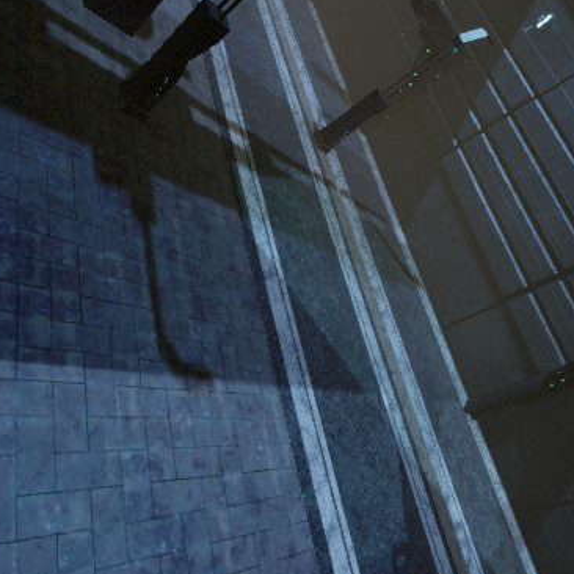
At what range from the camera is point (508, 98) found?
1757cm

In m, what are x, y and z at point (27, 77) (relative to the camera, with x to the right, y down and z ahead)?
(-4.12, -3.31, 7.82)

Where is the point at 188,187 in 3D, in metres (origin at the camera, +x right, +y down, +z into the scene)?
(-1.95, -1.96, 9.84)

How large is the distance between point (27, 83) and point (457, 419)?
13.6 metres

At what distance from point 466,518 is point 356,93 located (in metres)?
17.3

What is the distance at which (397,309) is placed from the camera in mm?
15314

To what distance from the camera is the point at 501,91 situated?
1783 centimetres

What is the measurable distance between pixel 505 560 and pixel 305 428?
804 centimetres

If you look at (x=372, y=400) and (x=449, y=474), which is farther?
(x=449, y=474)

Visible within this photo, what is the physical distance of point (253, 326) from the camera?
9.42 metres

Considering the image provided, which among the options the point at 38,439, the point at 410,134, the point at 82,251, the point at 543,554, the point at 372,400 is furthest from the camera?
the point at 410,134

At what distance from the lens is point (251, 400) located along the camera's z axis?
8469mm

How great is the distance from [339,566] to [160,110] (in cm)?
918

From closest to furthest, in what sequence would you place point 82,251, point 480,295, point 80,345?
point 80,345, point 82,251, point 480,295

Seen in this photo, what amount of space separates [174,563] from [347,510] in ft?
12.9

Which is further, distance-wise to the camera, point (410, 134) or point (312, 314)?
point (410, 134)

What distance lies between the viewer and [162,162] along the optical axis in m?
9.54

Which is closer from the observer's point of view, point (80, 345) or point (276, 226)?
point (80, 345)

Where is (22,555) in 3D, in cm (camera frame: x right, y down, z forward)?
(-261, 265, 491)

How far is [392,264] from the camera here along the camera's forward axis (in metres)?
16.8

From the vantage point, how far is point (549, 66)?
56.2 ft

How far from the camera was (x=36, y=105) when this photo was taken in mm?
7709

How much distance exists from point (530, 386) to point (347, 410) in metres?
7.04
